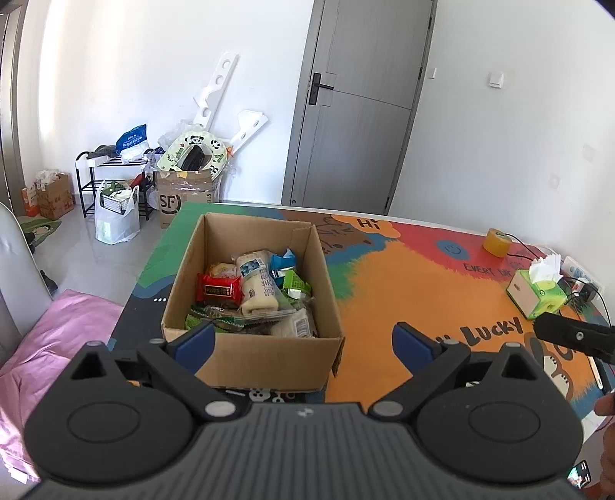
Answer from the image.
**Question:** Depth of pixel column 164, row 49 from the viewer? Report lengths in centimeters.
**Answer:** 134.6 cm

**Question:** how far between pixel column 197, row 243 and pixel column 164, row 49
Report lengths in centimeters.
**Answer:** 187.7 cm

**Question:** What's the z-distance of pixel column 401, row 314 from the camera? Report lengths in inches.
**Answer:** 16.1 in

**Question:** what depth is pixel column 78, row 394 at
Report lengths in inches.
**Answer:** 2.0 in

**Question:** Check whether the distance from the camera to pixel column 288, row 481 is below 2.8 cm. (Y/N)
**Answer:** N

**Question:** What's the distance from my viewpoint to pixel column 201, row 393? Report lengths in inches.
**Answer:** 2.5 in

